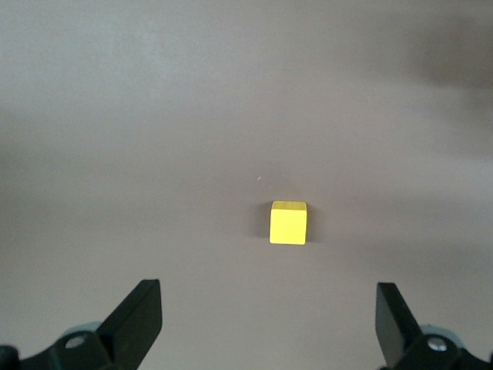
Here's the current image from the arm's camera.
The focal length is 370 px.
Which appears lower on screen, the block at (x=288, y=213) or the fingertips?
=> the fingertips
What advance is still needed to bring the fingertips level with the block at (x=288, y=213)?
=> around 33.2cm
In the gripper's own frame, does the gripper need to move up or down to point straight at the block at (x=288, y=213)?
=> down
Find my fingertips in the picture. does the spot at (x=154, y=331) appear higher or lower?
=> lower
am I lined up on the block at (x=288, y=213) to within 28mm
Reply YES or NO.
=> NO
